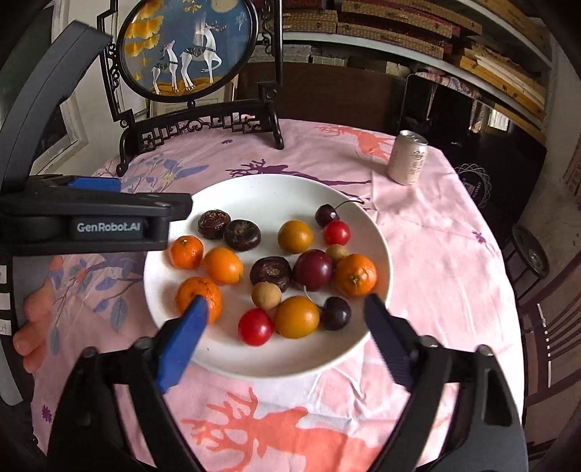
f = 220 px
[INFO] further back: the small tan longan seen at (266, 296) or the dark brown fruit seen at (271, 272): the dark brown fruit
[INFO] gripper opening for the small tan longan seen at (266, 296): 2.4 cm
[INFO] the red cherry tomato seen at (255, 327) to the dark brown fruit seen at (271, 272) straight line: 5.7 cm
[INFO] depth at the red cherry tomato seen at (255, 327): 16.5 cm
